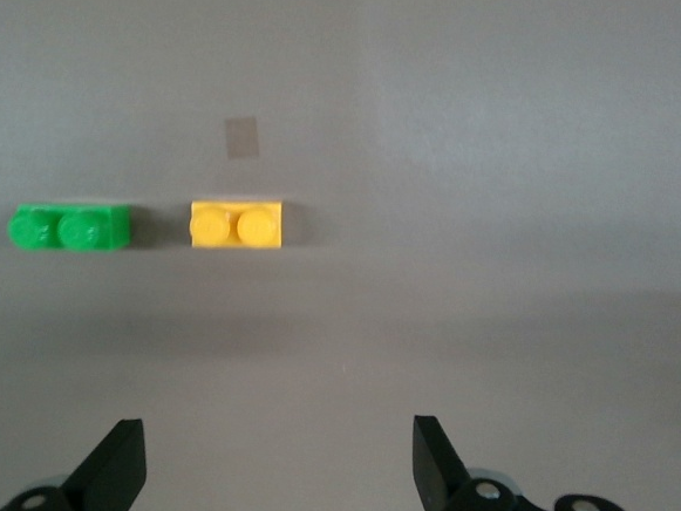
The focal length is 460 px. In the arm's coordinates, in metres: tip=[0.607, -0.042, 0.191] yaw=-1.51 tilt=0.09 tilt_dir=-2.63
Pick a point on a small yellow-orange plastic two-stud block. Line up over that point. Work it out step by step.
Small yellow-orange plastic two-stud block: at (220, 223)
Spot straight below the gripper: (286, 289)
Gap right in the image ≈ -0.041 m
Gap up in the image ≈ 0.060 m
Image right, in the arm's axes = (cos(yaw), sin(yaw)) = (cos(-1.51), sin(-1.51)) = (0.061, -0.998)
Image up, in the arm's axes = (-sin(yaw), cos(yaw)) = (0.998, 0.061)
Move = gap right * image right + gap up * image up = -0.041 * (0.061, -0.998) + 0.060 * (0.998, 0.061) = (0.057, 0.045) m
Goal = tip + move = (0.607, -0.042) + (0.057, 0.045) = (0.664, 0.003) m
Distance to move = sqrt(0.057^2 + 0.045^2) = 0.073 m
Already lined up (within 0.02 m)? 0.073 >= 0.02, so no
